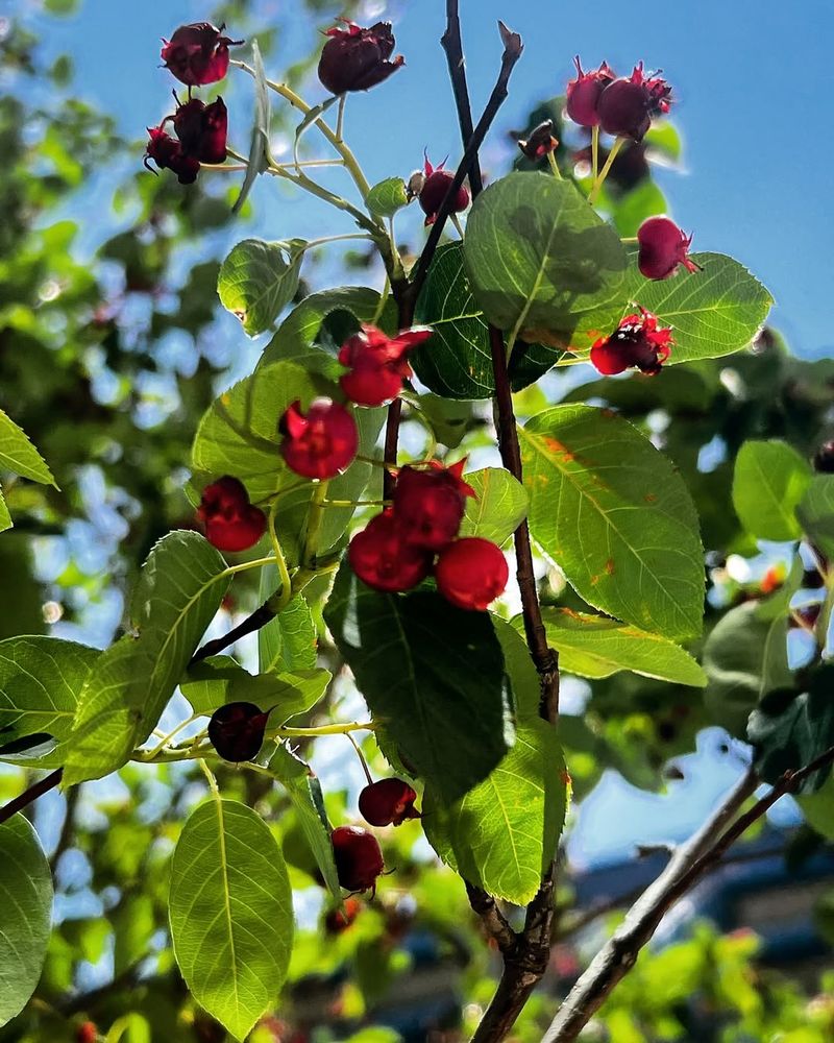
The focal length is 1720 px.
The red berry at (358, 57) sits 0.252 metres from the camera.
From where the picture was taken, the point at (556, 443) is about 0.250 metres away.
The actual distance between the dark red fruit at (377, 364) and the red berry at (358, 57) is close to 0.062 metres.
Seen from the camera, the green leaf at (147, 654) lies at a depth of 0.213 metres.
The dark red fruit at (377, 364) sits 0.212 metres from the camera.
The camera sees the ripe dark berry at (431, 504) at a depth of 0.206 metres.
From where the picture was taken, the point at (503, 871) is about 0.228 metres away.
The green leaf at (147, 654) and the ripe dark berry at (431, 504) are 0.040 metres apart.
